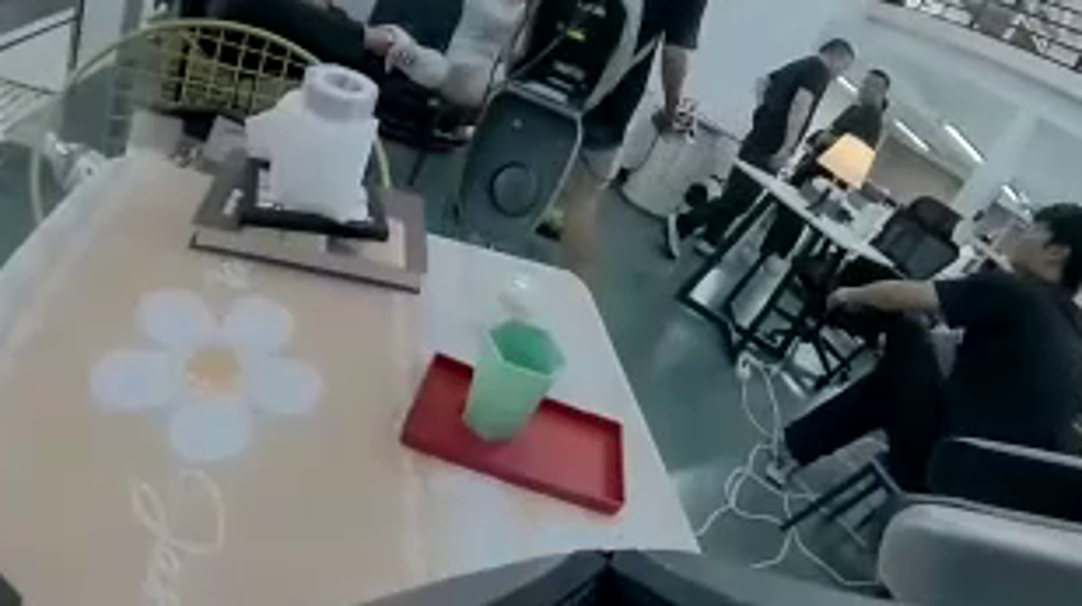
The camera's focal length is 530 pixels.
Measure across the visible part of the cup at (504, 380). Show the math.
Physical size ≈ 10.2 cm
Edges: (476, 430), (537, 324)
Size in the image = √((537 - 476)² + (430 - 324)²) = 122 px
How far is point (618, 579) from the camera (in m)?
0.094
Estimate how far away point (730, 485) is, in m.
1.610
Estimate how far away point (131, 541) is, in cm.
23.0
